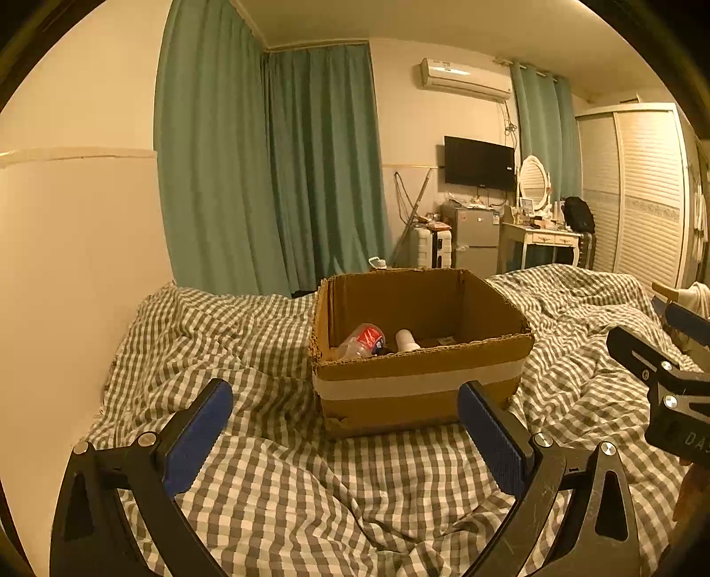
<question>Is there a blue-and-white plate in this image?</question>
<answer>No.</answer>
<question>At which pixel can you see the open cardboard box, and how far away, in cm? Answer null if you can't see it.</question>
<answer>x=422, y=382, 29 cm</answer>
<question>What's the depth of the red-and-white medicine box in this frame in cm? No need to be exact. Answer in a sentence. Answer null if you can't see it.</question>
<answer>null</answer>
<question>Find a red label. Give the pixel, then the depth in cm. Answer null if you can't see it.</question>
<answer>x=362, y=340, 45 cm</answer>
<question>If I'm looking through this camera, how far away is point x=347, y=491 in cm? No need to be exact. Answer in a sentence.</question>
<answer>The camera is 27 cm from point x=347, y=491.</answer>
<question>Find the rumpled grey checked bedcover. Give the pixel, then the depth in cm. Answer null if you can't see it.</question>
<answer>x=311, y=480, 26 cm</answer>
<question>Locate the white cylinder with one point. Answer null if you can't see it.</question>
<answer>x=406, y=341</answer>
